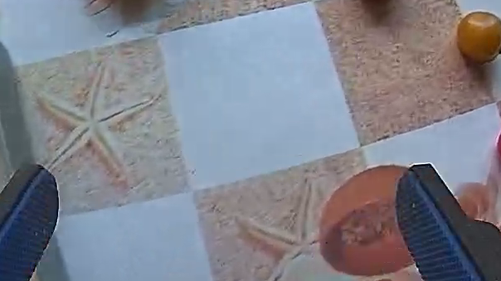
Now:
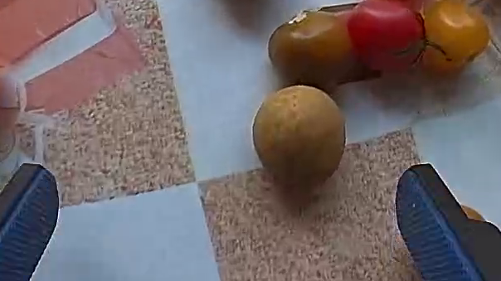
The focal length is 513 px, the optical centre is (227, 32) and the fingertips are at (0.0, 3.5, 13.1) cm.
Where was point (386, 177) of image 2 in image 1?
[432, 2]
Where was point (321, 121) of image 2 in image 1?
out of view
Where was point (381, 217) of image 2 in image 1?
[432, 26]
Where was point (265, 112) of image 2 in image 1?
out of view
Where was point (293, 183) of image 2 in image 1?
out of view
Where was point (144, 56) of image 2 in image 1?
out of view
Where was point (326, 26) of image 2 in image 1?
out of view
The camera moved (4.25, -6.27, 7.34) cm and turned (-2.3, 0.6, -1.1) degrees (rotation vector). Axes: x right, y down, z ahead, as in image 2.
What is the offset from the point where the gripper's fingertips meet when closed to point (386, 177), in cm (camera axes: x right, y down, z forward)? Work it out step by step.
Same point in image 1: (432, 2)
Lens distortion: significant, but it mostly cancels in the depth
Without the rotation = (432, 2) rotated by (2.3, -0.6, 1.1) degrees = (427, -15)
Parallax in y = -15 - 177 = -192 px
Pixels from centre = -15 - 32 = -47 px
Depth = (focal length × move down - pixels from centre × move ahead) / parallax = (513 × (-6.27) - (-47) × 7.34) / (-192) = (-3216.51 - (-344.98)) / (-192) = -2871.53 / (-192) = 15.0 cm
Right of the camera ≈ 5.0 cm
Down from the camera ≈ 4.5 cm
From the fingertips = (right, down, depth) - fingertips = (5.0, 4.5, 15.0) - (0.0, 3.5, 13.1) = (5.0, 1.0, 1.9) cm
Between the fingers? no
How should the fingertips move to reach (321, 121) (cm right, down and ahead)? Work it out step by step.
Same point in image 1: out of view, so can't triangulate
Depth ≈ 12.4 cm
Right of the camera = (x - centre x) × depth / focal length = (321 - 227) × 12.4 / 513 = 2.3 cm
Down from the camera = (y - centre y) × depth / focal length = (121 - 32) × 12.4 / 513 = 2.2 cm
From the fingertips = (right, down, depth) - fingertips = (2.3, 2.2, 12.4) - (0.0, 3.5, 13.1) = (2.3, -1.3, -0.7) cm
Between the fingers? maybe
